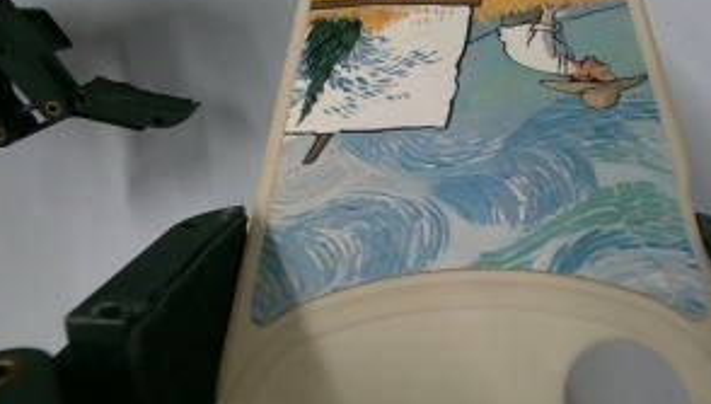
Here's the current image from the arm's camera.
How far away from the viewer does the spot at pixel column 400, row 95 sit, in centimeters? It's about 9.4 centimeters away.
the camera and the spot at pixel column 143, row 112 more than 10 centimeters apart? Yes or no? yes
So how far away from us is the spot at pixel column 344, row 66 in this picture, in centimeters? Depth: 10.1 centimeters.
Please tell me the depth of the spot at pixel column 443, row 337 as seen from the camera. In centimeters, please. Roughly 7.2 centimeters.
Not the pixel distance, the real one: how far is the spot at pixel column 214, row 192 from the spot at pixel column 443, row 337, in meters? It comes to 0.181 meters.
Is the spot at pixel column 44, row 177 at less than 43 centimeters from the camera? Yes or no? yes
